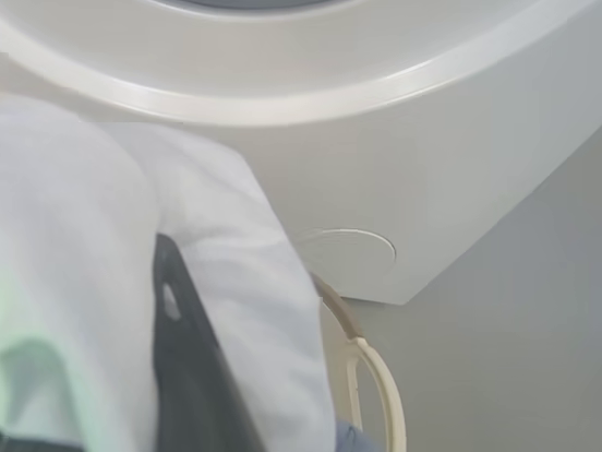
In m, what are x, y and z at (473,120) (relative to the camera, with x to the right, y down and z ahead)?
(0.112, -0.072, 0.395)

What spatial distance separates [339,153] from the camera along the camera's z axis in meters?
0.41

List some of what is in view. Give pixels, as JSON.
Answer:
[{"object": "pale white cloth", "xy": [17, 232]}]

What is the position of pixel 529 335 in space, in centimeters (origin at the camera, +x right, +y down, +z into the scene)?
(23.2, 11.2, 66.8)

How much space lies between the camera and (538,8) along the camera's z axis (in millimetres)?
339

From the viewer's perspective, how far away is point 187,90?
0.35 metres

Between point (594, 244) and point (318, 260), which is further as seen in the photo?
point (594, 244)

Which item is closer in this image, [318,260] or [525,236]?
[318,260]

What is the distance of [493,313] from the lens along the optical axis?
0.67 metres

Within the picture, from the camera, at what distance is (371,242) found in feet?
1.67

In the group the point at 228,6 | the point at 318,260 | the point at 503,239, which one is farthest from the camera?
the point at 503,239

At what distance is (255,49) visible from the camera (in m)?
0.34

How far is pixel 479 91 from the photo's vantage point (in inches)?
14.67

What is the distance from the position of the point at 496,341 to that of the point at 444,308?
0.06 metres

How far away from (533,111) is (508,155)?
0.04 meters

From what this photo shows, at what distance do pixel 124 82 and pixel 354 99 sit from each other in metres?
0.15

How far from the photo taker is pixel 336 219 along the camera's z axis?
47.5cm

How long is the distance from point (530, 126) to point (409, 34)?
0.12 meters
